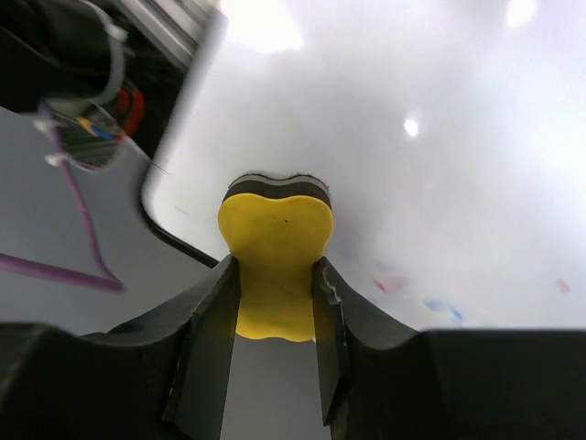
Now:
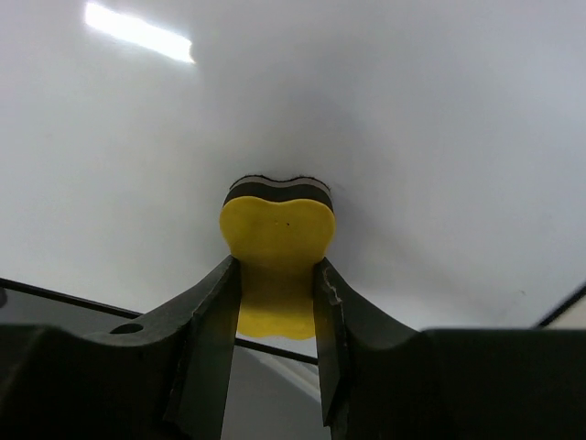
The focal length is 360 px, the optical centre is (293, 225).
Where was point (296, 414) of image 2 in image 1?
out of view
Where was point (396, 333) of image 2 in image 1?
on the gripper
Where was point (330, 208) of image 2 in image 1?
moved
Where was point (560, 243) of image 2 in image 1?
out of view
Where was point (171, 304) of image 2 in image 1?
on the gripper
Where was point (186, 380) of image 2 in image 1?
on the gripper
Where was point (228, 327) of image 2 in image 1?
on the gripper
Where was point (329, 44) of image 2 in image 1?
out of view
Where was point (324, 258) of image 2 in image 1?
on the gripper
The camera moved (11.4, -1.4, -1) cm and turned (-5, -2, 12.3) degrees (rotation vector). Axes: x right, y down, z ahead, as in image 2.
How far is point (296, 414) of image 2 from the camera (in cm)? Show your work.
Match in image 1: out of view, so can't triangulate
Depth ≈ 29.7 cm
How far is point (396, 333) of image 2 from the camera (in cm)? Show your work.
Match in image 1: it moves with the camera, so can't triangulate
Depth ≈ 7.4 cm
